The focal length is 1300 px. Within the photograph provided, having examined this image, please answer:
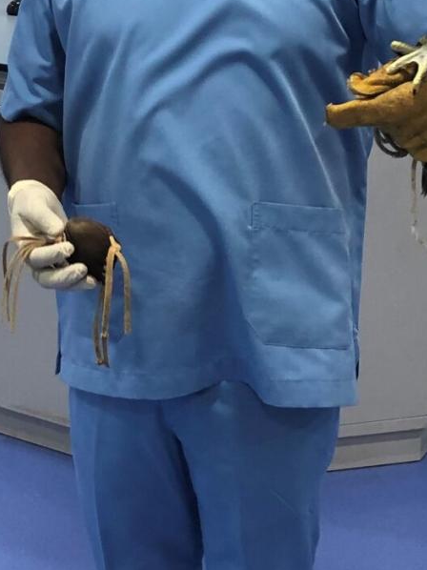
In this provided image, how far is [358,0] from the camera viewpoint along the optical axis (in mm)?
1415

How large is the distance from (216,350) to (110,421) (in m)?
0.15

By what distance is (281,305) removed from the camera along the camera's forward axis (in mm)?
1446

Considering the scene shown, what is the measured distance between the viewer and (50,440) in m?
2.96

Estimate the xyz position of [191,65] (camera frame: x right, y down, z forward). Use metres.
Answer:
(-0.02, -0.24, 1.39)

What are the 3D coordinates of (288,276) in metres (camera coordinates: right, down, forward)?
(0.08, -0.01, 1.45)

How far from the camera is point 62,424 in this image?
289cm

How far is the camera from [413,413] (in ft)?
9.16

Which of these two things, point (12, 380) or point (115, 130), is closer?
point (115, 130)

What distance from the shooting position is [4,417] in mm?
3029

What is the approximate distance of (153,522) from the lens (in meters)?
1.56

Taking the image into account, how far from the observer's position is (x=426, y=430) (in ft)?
9.43

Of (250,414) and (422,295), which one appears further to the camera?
(422,295)

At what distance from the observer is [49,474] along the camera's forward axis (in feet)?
9.35

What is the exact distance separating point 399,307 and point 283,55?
54.2 inches

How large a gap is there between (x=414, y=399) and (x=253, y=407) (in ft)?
4.47

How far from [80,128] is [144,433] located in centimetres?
36

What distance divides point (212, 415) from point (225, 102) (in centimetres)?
35

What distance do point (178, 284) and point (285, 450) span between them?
23 centimetres

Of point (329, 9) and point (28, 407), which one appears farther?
point (28, 407)

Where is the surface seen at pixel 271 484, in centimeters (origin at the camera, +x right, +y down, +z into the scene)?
(7, 23, 149)
